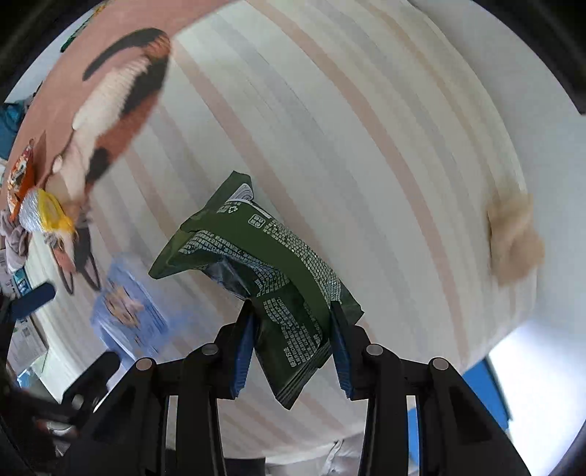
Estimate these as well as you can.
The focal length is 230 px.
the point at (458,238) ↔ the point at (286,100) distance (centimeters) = 18.8
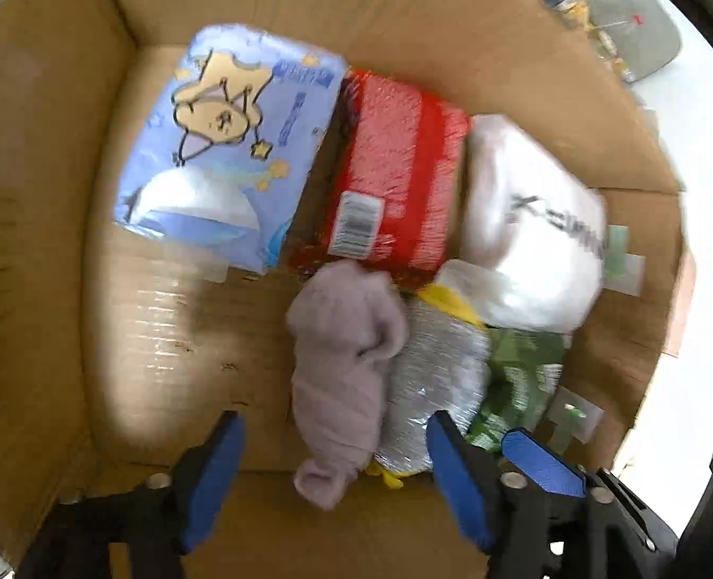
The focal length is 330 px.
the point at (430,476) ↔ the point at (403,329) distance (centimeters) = 14.3
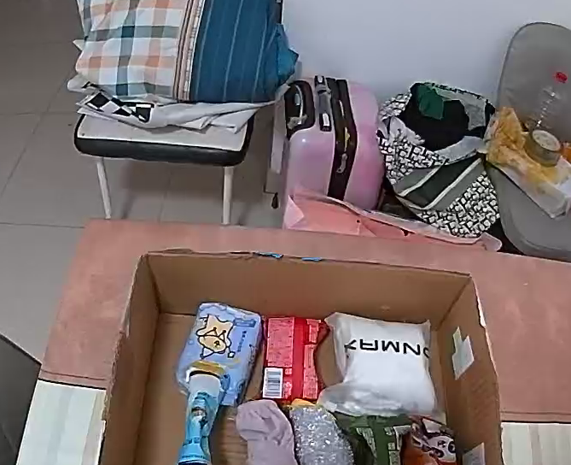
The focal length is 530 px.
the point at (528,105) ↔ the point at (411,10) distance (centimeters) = 40.1
